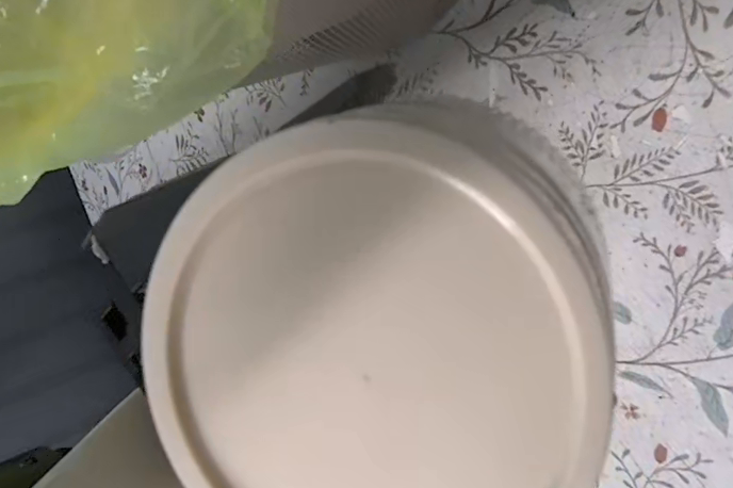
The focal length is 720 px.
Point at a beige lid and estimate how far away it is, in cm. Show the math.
Pixel: (376, 336)
Endpoints: (146, 373), (612, 355)
Span in pixels = √((612 - 146)² + (373 - 355)²) = 466 px
Actual span ≈ 7.8 cm
Distance from the camera = focal length × actual span / span in pixels = 720 × 7.8 / 466 = 12.1 cm
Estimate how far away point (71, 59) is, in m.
0.202
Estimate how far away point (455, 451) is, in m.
0.115
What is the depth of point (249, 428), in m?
0.125
